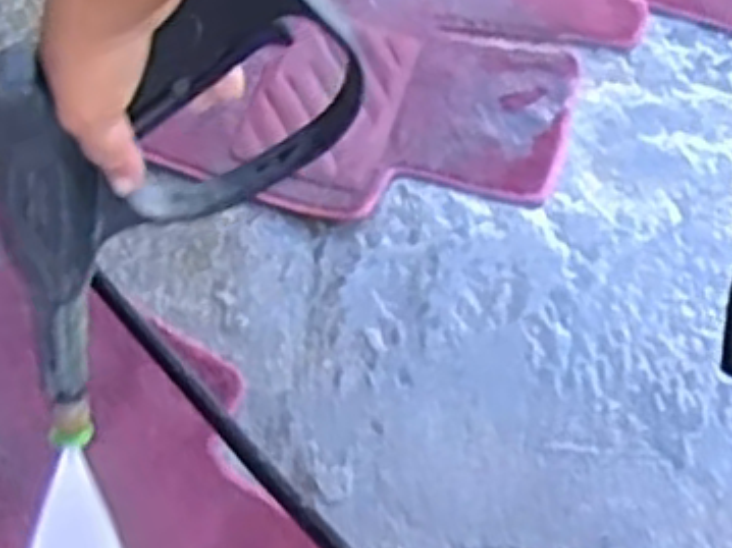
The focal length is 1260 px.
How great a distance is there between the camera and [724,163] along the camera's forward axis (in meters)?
1.515

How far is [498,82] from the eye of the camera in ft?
4.954

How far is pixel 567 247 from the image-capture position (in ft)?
4.663

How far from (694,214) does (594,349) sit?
0.759 feet

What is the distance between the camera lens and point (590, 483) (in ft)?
4.173

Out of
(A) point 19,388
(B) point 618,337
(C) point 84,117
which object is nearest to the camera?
(C) point 84,117

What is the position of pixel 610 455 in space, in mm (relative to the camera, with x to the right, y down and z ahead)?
(243, 183, 1290)

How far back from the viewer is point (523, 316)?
4.481 ft

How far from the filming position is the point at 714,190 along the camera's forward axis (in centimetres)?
149.9

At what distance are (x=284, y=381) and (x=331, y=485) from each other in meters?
0.123

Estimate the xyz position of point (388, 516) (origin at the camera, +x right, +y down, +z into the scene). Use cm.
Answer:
(2.2, 23.6, 122.3)

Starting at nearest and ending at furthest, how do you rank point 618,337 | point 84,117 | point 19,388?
point 84,117, point 19,388, point 618,337

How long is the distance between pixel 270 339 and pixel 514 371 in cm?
25.6

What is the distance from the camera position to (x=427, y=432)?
1.279 metres

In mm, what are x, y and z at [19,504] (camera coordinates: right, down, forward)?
(-327, 218, 1157)

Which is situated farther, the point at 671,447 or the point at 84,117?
the point at 671,447

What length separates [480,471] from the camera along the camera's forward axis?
126.4cm

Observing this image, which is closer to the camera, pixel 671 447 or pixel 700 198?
pixel 671 447

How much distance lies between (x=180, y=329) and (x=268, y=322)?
0.093 m

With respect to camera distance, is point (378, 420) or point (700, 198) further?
point (700, 198)

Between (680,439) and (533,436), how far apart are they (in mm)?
146

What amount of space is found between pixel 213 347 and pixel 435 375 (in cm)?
23.2

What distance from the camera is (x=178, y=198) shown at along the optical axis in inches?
25.61
